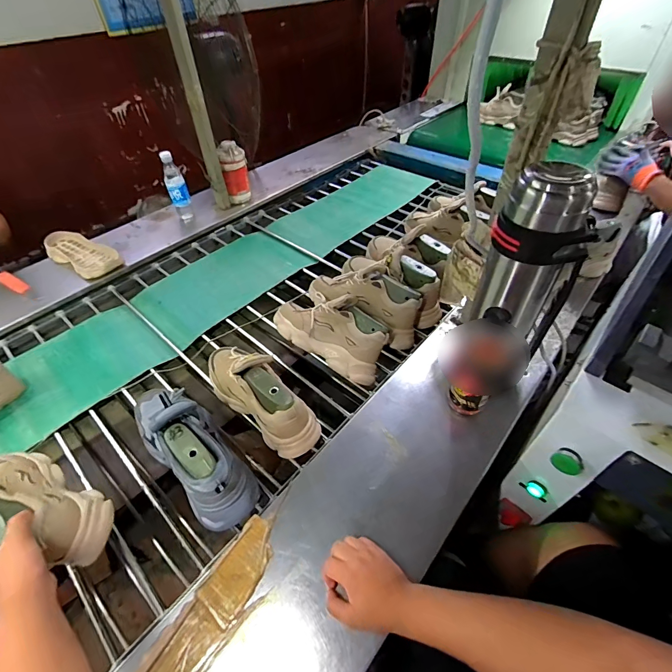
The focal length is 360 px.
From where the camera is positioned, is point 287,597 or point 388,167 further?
point 388,167

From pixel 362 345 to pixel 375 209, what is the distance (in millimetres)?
772

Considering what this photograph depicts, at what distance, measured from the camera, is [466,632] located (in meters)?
0.393

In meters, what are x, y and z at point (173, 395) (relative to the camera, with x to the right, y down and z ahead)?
(-0.288, 0.106, 0.633)

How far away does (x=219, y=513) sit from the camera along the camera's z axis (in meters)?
0.553

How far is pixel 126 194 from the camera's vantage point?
2265 millimetres

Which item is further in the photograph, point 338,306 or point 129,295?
point 129,295

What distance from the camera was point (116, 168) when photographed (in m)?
2.171

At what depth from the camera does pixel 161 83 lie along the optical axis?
2082 mm

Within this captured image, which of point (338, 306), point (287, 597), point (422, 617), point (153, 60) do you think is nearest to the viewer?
point (422, 617)

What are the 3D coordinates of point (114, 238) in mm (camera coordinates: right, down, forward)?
(-733, -323, 1179)

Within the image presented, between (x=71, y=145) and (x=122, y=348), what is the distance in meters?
1.818

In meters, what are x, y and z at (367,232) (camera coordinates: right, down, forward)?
(0.103, -0.346, 1.191)

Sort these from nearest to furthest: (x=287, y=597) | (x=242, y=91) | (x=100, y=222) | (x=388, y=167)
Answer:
(x=287, y=597) < (x=242, y=91) < (x=388, y=167) < (x=100, y=222)

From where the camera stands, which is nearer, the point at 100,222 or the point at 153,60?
the point at 153,60

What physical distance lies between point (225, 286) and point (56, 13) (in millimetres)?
1847

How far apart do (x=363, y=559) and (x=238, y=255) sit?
2.912 feet

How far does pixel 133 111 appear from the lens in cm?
209.1

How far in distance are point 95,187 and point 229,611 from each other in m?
2.466

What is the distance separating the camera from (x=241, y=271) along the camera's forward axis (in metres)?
1.056

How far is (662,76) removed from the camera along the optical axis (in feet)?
5.074

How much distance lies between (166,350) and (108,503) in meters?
0.387

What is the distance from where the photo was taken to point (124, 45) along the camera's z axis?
1.918 meters
